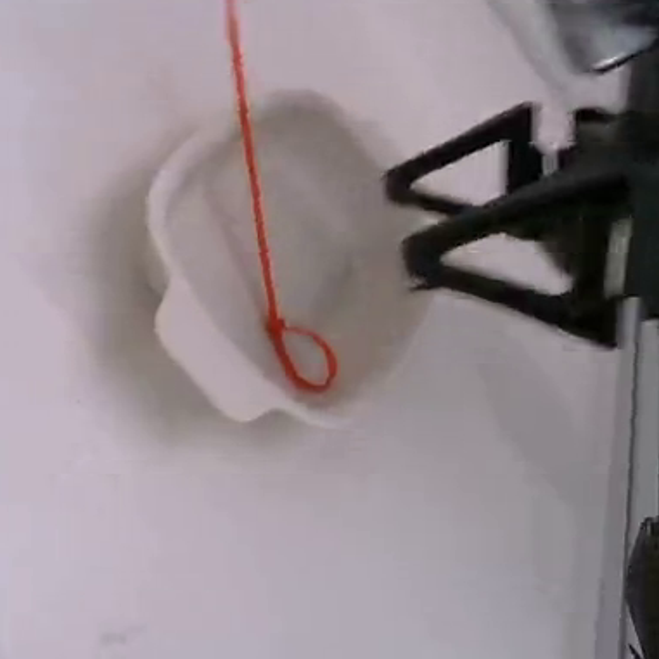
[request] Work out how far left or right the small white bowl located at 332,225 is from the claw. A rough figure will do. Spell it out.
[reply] Nineteen millimetres to the right
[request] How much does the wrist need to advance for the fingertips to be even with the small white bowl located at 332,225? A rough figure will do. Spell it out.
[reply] Three hundred twenty-six millimetres
